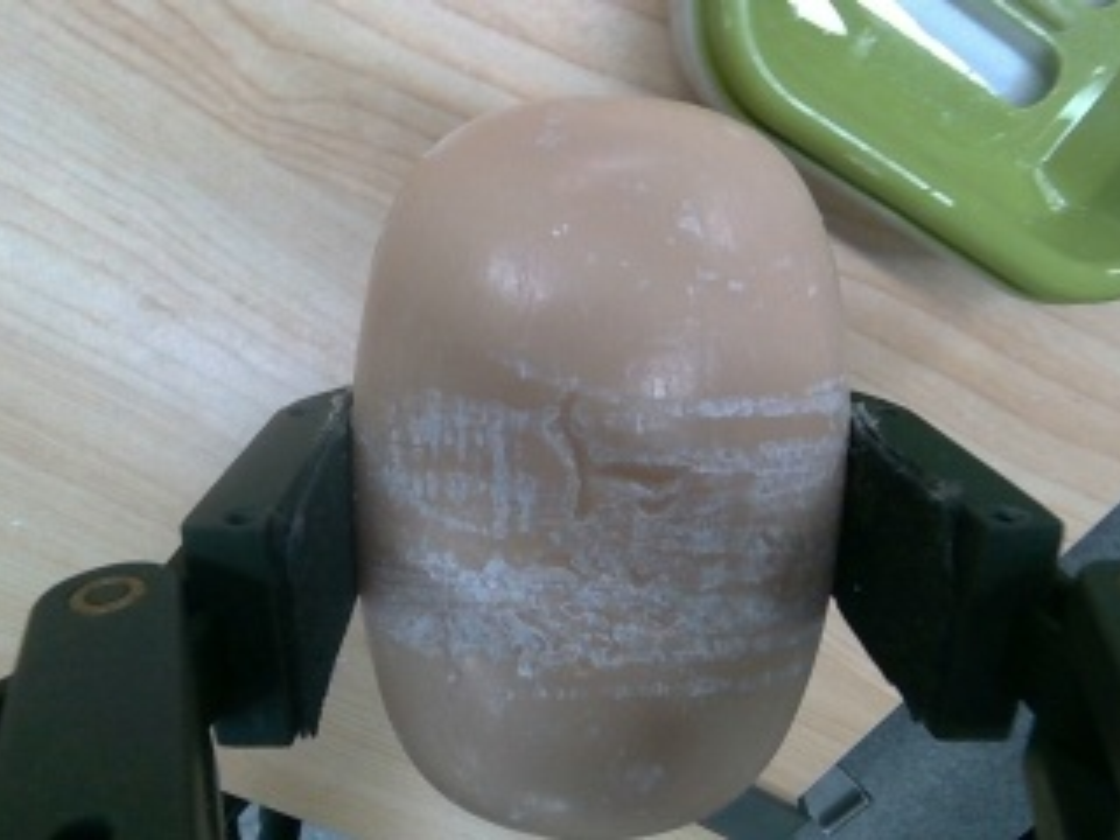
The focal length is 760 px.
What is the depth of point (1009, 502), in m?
0.071
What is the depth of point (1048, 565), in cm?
6.9
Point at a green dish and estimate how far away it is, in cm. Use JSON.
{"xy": [1058, 131], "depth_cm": 13.7}
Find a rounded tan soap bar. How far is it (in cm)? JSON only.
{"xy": [600, 414], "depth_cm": 7.3}
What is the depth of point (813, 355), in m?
0.079
